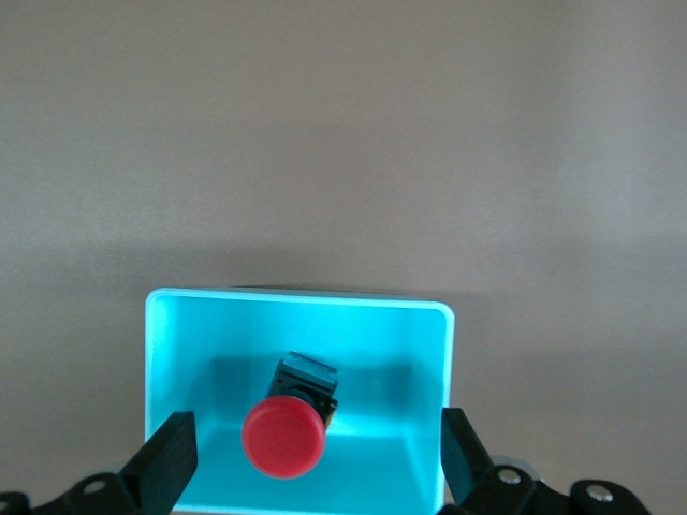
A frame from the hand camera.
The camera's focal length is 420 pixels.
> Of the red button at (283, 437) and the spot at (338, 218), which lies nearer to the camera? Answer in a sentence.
Measured from the camera, the closer of the red button at (283, 437) and the spot at (338, 218) is the red button at (283, 437).
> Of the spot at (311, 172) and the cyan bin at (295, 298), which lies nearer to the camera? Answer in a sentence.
Measured from the camera, the closer of the spot at (311, 172) and the cyan bin at (295, 298) is the cyan bin at (295, 298).
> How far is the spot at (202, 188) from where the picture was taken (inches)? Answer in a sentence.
The z-distance from the camera to the spot at (202, 188) is 10.2 inches.
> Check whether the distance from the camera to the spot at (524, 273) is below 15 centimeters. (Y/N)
N
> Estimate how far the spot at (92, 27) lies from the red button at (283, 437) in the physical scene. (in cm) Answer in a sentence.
The red button at (283, 437) and the spot at (92, 27) sit about 26.8 centimeters from each other.
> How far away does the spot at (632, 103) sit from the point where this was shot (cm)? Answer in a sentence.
The spot at (632, 103) appears at a camera distance of 24.9 centimeters.
